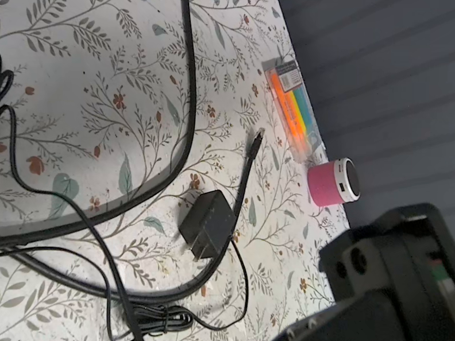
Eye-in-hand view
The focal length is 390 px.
Confirm or deny: the small black adapter is wider than 0.02 m. -> yes
Can you tell how far the small black adapter is from the camera (m)? -> It's roughly 0.328 m from the lens.
